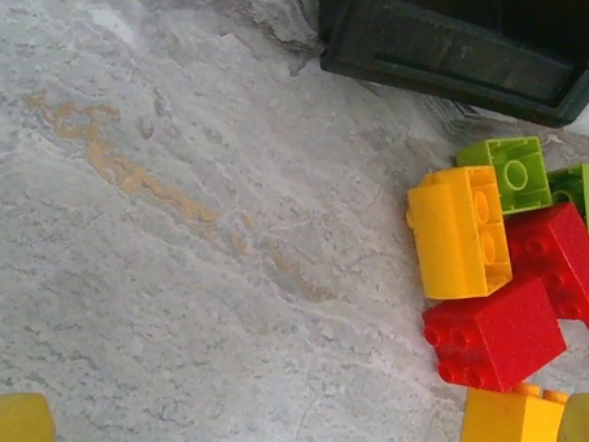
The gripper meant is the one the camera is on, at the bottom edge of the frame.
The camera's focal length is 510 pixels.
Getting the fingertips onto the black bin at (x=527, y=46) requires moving 8.6 cm right, 5.2 cm up and 14.1 cm forward.
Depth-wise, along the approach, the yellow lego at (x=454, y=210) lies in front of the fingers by 10.2 cm.
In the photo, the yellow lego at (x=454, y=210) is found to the right of the gripper.
